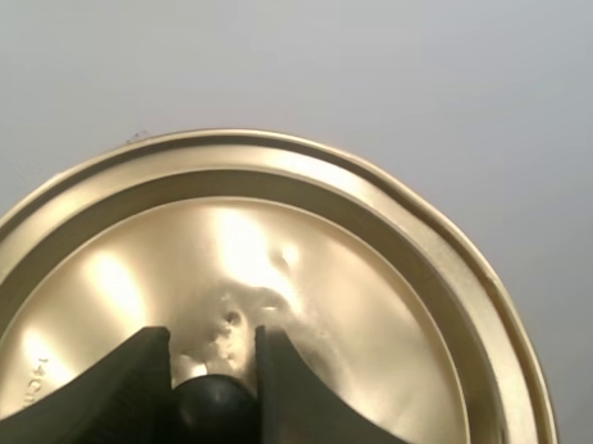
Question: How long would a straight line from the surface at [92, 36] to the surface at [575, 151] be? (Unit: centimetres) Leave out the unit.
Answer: 41

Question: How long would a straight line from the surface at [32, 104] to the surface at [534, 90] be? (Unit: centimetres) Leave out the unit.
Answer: 40

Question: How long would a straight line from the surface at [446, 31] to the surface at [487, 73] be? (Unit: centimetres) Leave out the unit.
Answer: 5

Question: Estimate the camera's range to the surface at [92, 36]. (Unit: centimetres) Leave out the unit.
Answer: 33

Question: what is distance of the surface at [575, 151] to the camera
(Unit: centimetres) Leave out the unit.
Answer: 45

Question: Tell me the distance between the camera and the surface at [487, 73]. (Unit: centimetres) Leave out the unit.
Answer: 42

